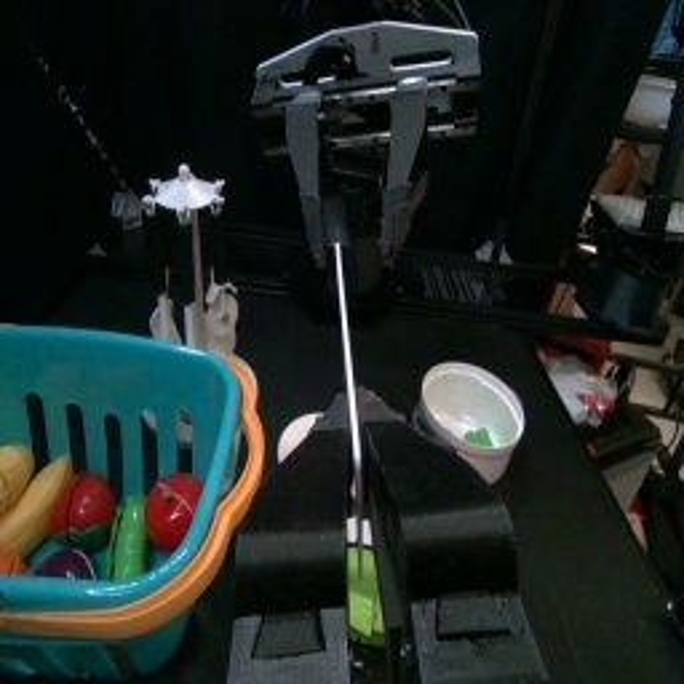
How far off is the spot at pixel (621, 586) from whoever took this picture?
342 millimeters
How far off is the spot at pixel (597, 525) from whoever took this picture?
380 millimeters
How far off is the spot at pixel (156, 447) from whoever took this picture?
317 millimeters
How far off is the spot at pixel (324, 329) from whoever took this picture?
523 millimeters
